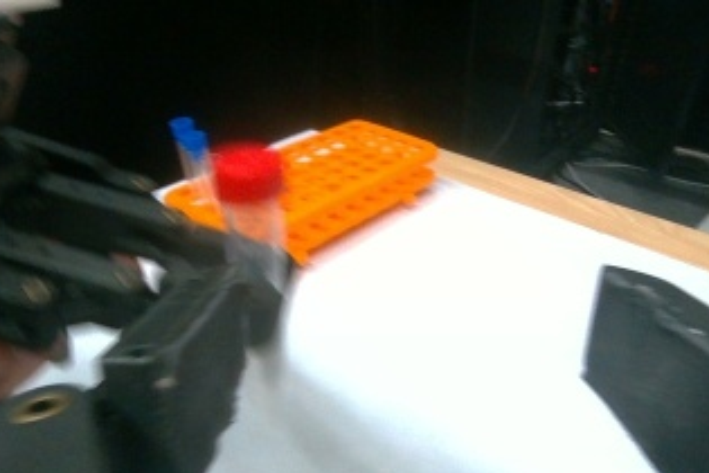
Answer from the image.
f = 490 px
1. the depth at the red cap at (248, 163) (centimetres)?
13.1
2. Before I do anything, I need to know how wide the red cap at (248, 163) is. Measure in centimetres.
1.7
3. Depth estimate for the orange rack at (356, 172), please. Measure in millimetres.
449
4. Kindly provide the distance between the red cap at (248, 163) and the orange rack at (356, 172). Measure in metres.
0.324
